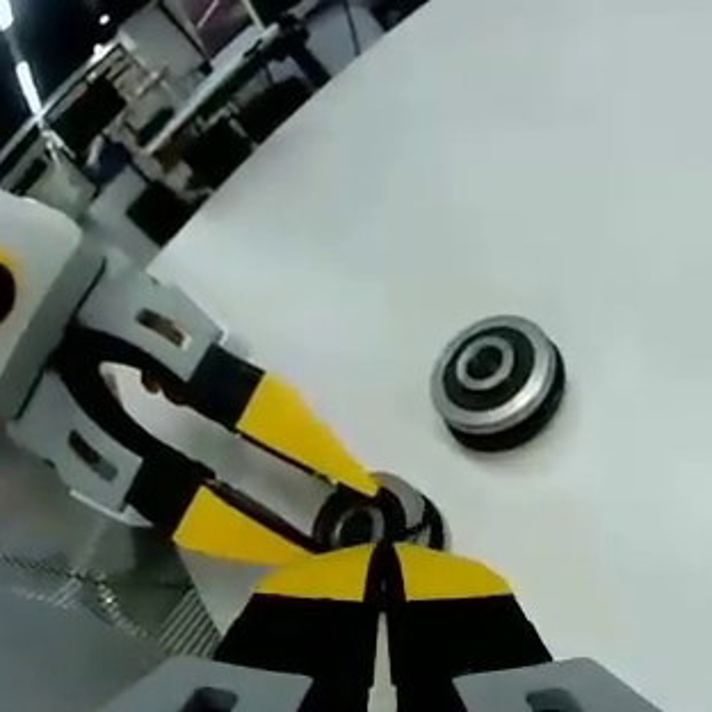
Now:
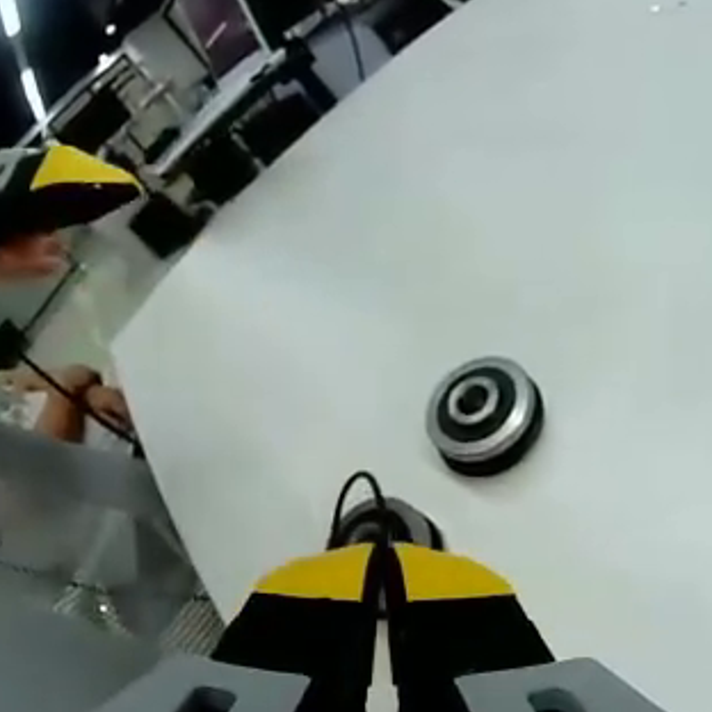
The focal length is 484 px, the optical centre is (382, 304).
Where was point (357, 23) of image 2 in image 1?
[353, 5]
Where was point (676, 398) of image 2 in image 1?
[702, 362]
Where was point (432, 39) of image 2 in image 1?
[427, 14]
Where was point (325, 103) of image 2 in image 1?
[320, 80]
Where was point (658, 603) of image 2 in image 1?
[691, 587]
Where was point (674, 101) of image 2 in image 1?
[681, 63]
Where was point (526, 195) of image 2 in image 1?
[530, 157]
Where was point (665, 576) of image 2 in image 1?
[698, 556]
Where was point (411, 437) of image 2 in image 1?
[415, 409]
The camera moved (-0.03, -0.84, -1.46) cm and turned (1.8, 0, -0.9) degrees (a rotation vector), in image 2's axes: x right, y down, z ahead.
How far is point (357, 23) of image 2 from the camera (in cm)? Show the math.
Same point in image 1: (353, 5)
Lens distortion: too large to triangulate
Estimated depth ≈ 182.7 cm
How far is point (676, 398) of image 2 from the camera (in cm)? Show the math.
Same point in image 1: (702, 362)
Lens distortion: too large to triangulate
Estimated depth ≈ 14.5 cm
